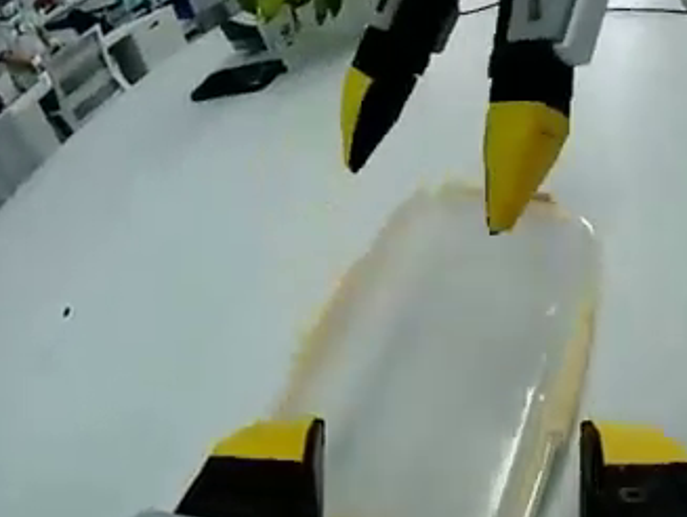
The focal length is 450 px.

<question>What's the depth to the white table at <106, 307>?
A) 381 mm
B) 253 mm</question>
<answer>A</answer>
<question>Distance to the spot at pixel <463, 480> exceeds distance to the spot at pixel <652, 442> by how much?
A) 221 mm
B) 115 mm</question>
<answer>B</answer>
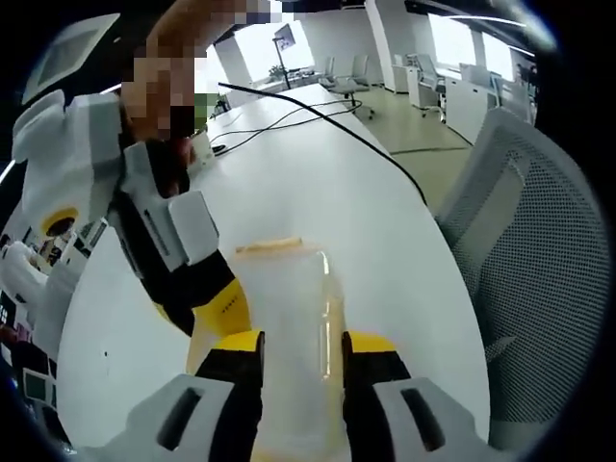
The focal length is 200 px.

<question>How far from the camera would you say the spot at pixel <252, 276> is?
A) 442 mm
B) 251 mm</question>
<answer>B</answer>
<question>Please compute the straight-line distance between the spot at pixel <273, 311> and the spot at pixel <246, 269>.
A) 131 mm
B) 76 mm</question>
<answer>B</answer>
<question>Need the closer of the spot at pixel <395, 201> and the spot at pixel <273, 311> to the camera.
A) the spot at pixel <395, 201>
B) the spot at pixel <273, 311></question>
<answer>B</answer>
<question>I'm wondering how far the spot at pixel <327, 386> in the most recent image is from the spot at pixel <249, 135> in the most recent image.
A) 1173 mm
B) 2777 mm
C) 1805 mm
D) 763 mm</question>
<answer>D</answer>
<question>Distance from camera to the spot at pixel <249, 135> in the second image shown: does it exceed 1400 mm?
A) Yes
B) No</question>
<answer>B</answer>
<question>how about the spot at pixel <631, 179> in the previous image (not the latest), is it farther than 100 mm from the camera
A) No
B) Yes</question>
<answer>B</answer>
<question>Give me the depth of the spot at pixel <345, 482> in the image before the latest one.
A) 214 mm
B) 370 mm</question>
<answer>A</answer>
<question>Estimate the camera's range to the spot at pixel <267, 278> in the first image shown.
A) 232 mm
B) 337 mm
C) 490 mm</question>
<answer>B</answer>
